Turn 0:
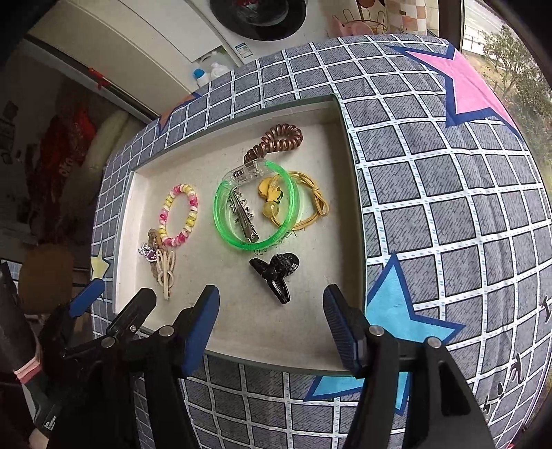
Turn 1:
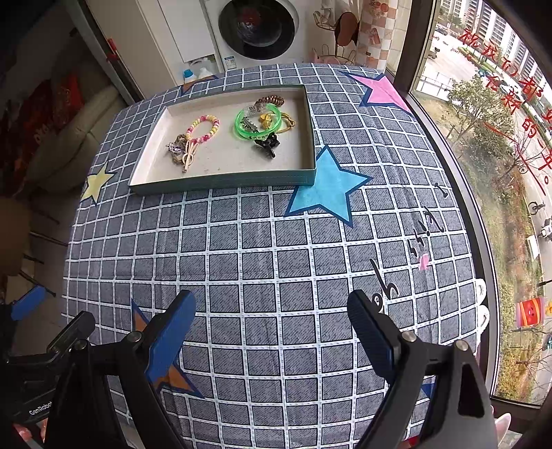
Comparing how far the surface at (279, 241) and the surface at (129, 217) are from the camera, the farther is the surface at (129, 217).
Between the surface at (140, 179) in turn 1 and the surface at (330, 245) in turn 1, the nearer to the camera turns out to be the surface at (330, 245) in turn 1.
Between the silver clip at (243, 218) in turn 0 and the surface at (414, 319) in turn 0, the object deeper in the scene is the silver clip at (243, 218) in turn 0.
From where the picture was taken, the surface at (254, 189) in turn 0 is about 191 mm away.
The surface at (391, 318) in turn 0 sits 128 mm from the camera.
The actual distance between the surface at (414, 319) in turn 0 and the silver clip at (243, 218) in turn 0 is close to 161 mm.
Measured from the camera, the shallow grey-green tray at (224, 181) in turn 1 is 274 mm away.
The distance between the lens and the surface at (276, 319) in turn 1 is 229 mm.
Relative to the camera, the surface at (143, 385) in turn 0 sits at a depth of 218 mm.
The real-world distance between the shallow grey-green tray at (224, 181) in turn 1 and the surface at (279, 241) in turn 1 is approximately 109 mm.
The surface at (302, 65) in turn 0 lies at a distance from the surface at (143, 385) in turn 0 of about 506 mm.
